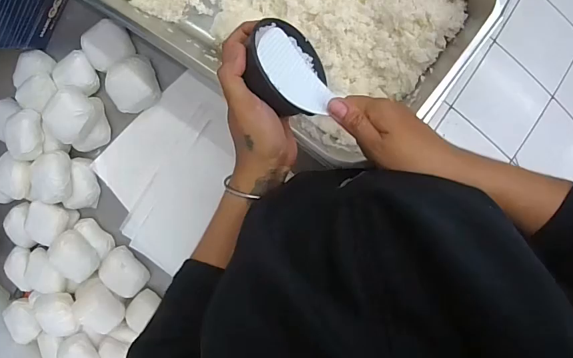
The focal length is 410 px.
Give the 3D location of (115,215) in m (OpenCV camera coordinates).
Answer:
(-0.281, 0.057, 0.632)

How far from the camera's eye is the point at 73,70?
0.57 m

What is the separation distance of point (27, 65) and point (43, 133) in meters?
0.12

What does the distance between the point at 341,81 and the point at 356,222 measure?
0.29 metres

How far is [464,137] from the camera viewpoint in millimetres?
1357

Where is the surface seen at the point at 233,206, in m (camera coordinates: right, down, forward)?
(-0.047, 0.025, 0.362)

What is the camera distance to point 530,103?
4.302ft

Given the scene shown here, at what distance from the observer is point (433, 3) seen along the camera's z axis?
0.46m

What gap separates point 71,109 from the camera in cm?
51.9

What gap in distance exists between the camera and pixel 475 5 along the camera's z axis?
458 mm

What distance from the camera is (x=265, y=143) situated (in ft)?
1.13

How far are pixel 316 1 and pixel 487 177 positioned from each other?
31.2cm

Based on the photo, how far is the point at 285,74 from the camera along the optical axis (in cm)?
34.2

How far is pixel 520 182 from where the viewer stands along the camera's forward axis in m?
0.31

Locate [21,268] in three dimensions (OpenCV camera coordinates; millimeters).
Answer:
(-481, 154, 619)

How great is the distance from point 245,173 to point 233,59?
0.323ft
